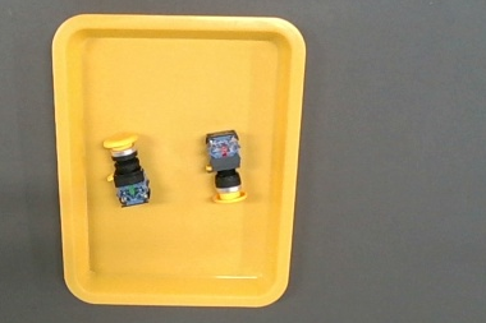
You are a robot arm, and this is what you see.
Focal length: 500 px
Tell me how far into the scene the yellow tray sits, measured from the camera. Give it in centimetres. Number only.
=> 53.7
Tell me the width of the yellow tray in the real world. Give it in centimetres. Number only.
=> 26.8
